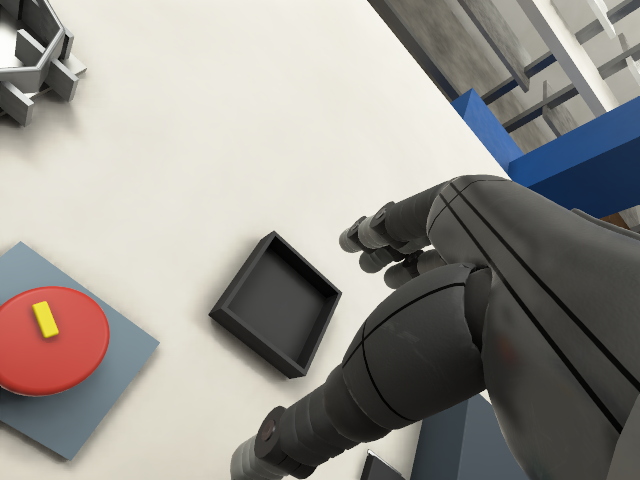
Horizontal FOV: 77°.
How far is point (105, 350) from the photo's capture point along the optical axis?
10.25 inches

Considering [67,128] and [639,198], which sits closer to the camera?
[67,128]

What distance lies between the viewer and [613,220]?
2271mm

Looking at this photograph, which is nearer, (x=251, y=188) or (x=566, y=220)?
(x=566, y=220)

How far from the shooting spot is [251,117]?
472mm

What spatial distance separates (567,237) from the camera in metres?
0.066

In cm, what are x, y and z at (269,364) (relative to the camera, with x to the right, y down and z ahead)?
(-4.7, 11.6, 37.3)

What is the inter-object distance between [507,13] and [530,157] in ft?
9.136

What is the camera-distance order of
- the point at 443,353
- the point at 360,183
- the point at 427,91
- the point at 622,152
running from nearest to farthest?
the point at 443,353 < the point at 360,183 < the point at 427,91 < the point at 622,152

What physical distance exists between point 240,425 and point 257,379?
0.040 m

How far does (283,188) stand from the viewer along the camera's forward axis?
46.4cm

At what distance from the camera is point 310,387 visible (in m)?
0.392

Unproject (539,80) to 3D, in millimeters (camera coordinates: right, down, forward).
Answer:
(2171, -1577, 3973)

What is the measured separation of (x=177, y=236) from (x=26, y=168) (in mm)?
121

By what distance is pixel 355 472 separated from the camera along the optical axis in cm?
38.9

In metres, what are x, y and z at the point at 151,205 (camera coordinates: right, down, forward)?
(-0.150, -0.031, 0.357)

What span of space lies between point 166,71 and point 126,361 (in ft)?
0.963

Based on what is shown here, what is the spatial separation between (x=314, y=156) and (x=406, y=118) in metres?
0.271

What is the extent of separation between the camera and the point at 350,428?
89mm

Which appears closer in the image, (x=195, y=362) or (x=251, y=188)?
(x=195, y=362)

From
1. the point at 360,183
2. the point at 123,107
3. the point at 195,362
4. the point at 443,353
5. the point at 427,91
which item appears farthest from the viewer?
the point at 427,91

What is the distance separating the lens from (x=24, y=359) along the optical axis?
232mm

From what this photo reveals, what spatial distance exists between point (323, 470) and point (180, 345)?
17.6 cm
